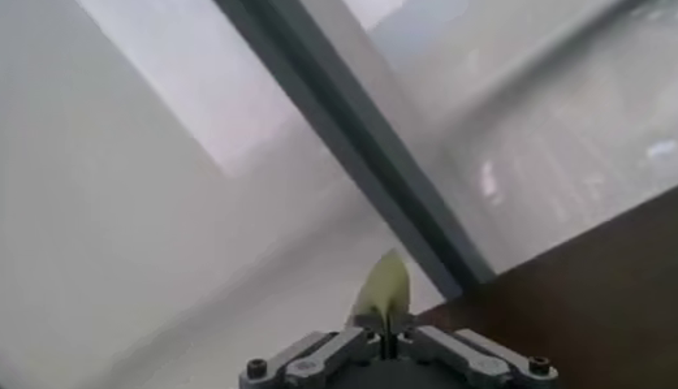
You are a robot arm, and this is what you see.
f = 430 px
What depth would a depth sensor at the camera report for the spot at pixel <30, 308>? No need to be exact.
Around 35 inches
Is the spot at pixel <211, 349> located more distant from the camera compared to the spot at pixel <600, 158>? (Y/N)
Y
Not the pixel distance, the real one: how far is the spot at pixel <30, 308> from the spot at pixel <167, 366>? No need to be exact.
Around 12 inches
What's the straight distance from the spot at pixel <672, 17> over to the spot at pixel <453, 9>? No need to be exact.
Around 11 inches
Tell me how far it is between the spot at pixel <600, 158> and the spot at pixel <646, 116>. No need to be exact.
Around 3 inches
